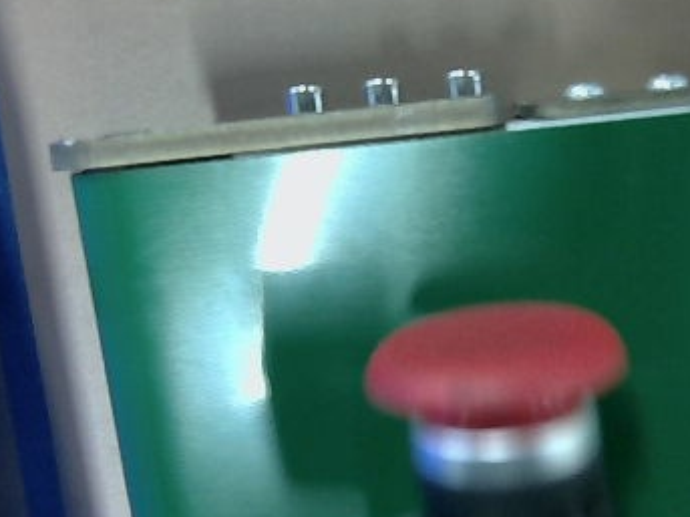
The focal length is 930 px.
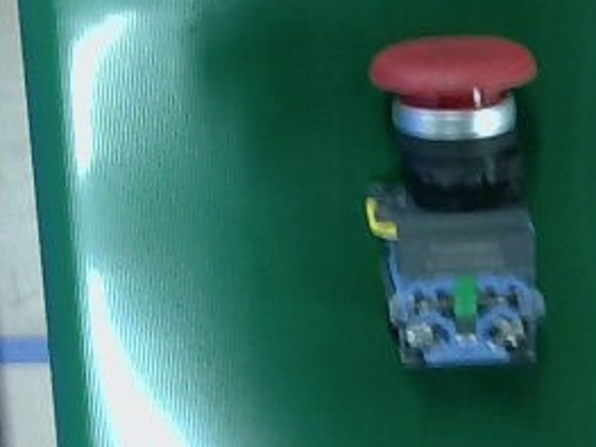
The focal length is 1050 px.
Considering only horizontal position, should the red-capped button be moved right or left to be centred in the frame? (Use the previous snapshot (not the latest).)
left
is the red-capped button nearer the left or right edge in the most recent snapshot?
right
